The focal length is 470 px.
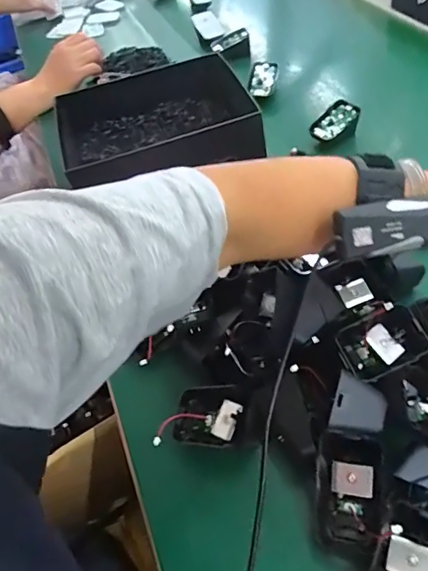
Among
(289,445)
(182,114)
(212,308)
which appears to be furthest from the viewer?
(182,114)

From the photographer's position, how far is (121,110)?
0.660 metres

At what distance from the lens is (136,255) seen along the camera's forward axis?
0.229 m

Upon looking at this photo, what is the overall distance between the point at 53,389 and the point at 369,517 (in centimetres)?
23.3

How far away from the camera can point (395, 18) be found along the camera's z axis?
87.8cm

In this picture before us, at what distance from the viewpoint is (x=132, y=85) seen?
640 mm

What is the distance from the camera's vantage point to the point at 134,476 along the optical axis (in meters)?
0.377

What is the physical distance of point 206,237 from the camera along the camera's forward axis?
0.274 metres

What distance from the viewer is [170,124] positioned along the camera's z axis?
632 millimetres

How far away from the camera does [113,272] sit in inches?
8.89

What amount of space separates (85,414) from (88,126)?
15.17 inches

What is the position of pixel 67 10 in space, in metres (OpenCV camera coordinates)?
(-0.327, -0.621, 1.028)

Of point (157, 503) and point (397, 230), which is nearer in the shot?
point (397, 230)

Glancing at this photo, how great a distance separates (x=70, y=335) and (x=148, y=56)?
763 millimetres

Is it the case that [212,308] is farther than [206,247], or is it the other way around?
[212,308]

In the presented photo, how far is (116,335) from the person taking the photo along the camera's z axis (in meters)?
0.237

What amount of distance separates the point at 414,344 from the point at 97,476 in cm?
33.2

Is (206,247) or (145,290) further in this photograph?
(206,247)

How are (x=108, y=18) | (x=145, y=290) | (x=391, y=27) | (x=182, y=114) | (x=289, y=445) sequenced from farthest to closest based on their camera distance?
(x=108, y=18) > (x=391, y=27) > (x=182, y=114) > (x=289, y=445) > (x=145, y=290)

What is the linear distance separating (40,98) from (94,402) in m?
0.505

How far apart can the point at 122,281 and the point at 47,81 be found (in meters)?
0.663

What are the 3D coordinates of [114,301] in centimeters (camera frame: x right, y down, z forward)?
(-4.6, 0.7, 22.8)

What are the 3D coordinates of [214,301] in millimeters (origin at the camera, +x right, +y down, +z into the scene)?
(1, 13, 417)
